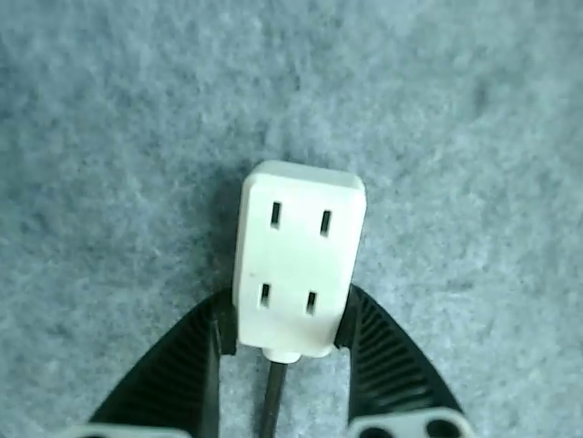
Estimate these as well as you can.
I'm about to grab the outlet block at [298, 247]. How wide is it, in cm?
The physical width of the outlet block at [298, 247] comes out to 2.9 cm.
Give the depth of the outlet block at [298, 247] relative to the camera. [cm]
The camera is separated from the outlet block at [298, 247] by 9.9 cm.
